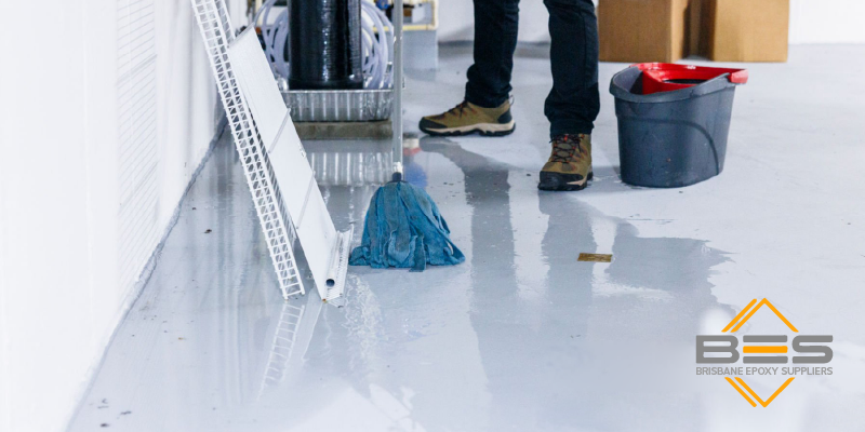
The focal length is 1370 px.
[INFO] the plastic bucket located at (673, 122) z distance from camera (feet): 11.9
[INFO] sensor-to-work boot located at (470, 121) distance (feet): 14.1
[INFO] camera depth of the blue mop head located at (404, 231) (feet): 10.3
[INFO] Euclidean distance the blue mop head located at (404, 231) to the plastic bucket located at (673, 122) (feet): 2.9
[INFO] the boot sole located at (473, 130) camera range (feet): 14.2
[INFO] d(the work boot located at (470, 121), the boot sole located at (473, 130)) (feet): 0.1
